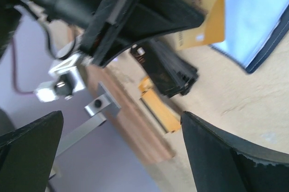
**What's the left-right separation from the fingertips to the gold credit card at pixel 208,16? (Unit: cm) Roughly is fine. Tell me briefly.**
I'd say 9 centimeters right.

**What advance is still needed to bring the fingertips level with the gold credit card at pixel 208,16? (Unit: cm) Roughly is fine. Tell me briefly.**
11 centimeters more.

